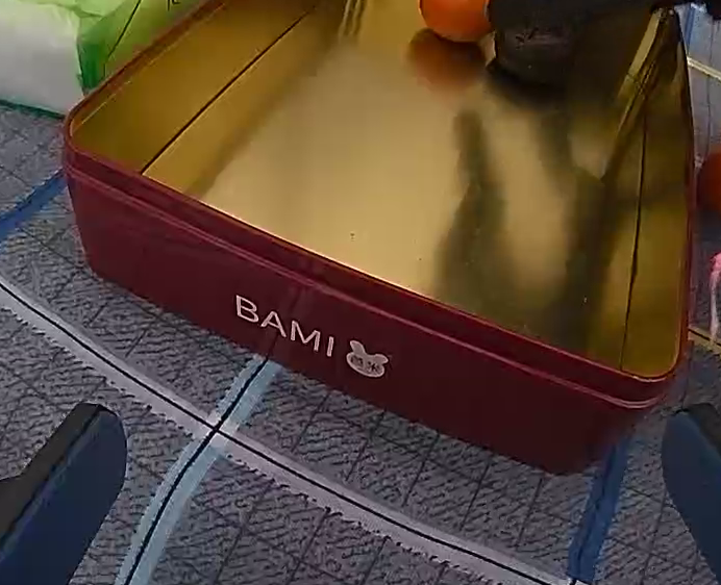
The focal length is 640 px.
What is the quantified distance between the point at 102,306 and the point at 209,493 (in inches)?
2.66

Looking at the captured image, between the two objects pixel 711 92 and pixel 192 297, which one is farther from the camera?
pixel 711 92

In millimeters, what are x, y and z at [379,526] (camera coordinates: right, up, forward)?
(4, -61, 160)

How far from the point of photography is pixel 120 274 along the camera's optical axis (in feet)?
0.609

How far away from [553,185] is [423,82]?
7.8cm

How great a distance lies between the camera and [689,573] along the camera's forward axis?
158mm

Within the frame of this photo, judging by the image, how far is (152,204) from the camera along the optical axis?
15.8cm

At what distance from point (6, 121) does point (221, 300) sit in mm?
140

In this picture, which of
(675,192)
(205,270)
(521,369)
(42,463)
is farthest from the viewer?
(675,192)

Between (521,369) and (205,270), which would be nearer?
(521,369)

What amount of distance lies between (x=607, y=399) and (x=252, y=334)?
0.096 metres

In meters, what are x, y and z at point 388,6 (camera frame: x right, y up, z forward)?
(0.014, 0.150, 0.314)

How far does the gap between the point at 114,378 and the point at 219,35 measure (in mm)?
134

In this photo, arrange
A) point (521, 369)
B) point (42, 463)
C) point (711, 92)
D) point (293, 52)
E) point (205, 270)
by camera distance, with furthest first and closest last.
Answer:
point (711, 92) > point (293, 52) > point (205, 270) > point (521, 369) > point (42, 463)

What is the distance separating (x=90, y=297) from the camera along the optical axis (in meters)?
0.187

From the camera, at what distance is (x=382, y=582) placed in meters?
0.151

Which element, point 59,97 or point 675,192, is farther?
point 59,97

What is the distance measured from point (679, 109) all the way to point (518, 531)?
167mm

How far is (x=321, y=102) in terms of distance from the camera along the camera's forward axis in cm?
25.9

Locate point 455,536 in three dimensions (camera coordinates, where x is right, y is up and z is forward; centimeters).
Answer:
(2.4, -6.5, 16.0)

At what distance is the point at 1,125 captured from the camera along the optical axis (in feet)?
0.744

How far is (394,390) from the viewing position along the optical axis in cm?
17.0

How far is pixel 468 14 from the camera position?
28.1cm
